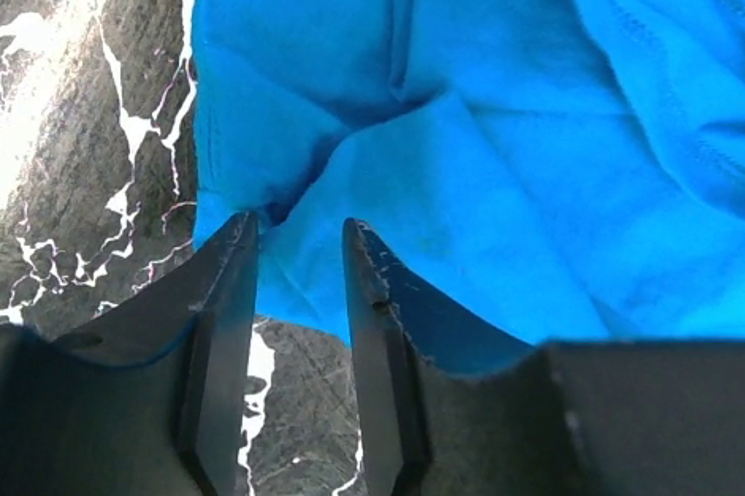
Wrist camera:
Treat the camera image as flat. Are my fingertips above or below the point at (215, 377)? above
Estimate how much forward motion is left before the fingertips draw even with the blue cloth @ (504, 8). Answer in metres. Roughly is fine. 0.04
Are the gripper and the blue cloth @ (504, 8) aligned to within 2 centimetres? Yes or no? no
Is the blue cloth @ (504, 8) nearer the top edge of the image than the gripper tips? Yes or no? yes
